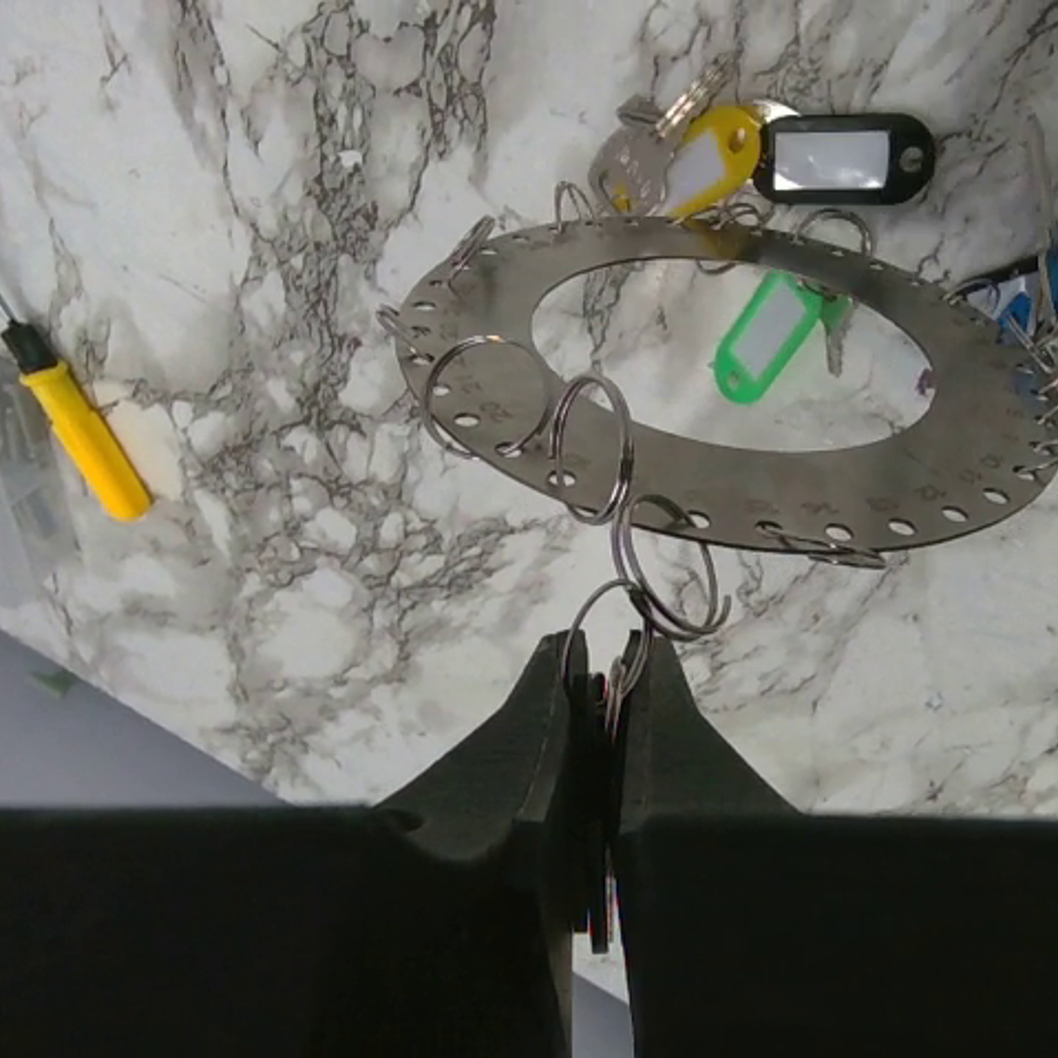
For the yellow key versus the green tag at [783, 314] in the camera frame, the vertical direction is up.
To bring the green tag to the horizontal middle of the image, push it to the left.
